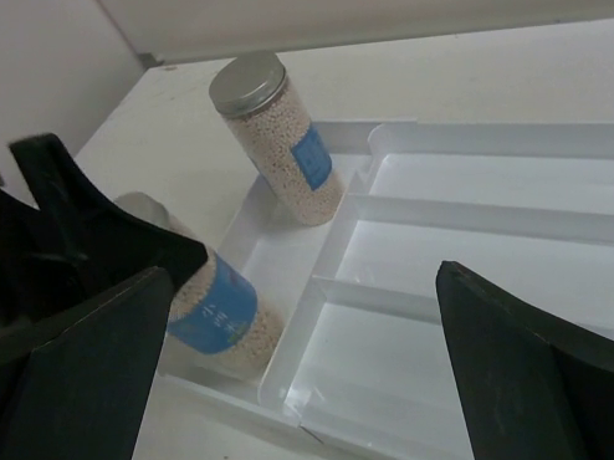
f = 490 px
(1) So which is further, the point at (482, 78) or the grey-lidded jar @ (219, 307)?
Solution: The point at (482, 78).
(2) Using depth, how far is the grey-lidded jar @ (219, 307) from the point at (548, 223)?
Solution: ~23.5 centimetres.
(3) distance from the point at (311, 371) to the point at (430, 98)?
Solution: ~29.8 centimetres.
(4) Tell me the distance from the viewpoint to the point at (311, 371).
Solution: ~35.8 centimetres.
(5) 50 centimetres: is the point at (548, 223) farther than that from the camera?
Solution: No.
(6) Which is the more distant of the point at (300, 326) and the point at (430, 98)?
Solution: The point at (430, 98).
